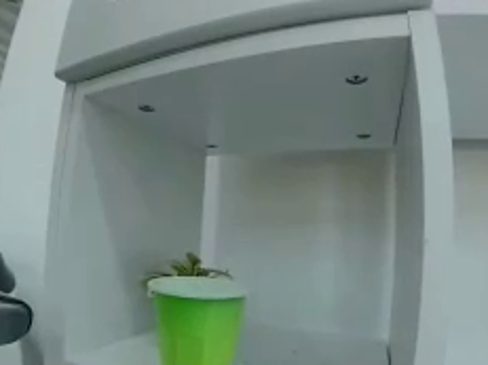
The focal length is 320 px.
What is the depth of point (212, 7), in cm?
18.4
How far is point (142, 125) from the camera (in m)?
0.319
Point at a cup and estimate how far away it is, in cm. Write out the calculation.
Position in the image: (197, 323)
Edges: (159, 327), (241, 316)
Size in pixels = √((241 - 159)² + (327 - 316)²) = 83 px
Actual size ≈ 5.5 cm
Distance = focal length · actual size / size in pixels = 320 · 5.5 / 83 = 21.2 cm
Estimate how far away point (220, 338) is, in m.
0.205
